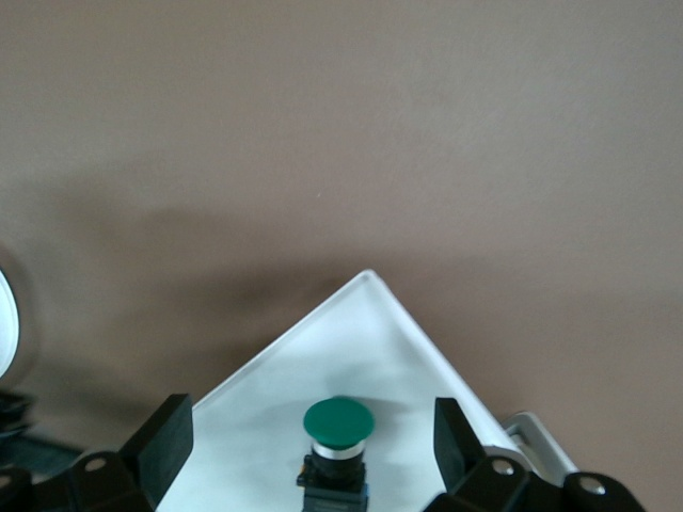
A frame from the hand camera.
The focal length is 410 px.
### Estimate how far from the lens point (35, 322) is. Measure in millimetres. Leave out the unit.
351

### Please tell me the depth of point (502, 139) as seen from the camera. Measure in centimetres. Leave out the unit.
28.6

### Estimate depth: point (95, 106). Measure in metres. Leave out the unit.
0.318

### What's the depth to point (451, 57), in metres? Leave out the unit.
0.283

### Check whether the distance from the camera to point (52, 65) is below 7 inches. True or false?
false

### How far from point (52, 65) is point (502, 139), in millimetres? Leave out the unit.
344

